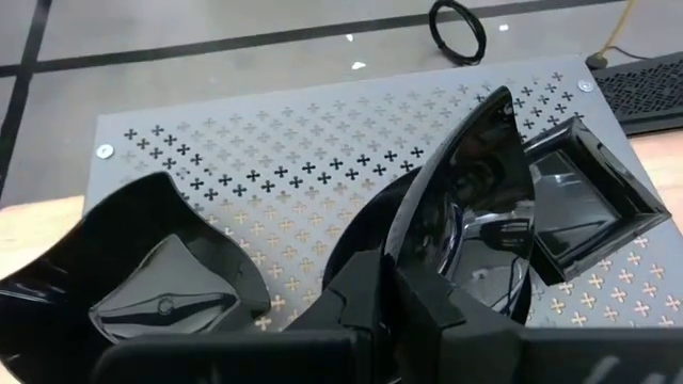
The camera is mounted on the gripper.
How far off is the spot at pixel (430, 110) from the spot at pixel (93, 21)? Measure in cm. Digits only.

201.8

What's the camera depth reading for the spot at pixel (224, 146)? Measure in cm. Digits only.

20.9

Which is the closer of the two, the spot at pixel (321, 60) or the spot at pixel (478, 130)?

spot at pixel (478, 130)

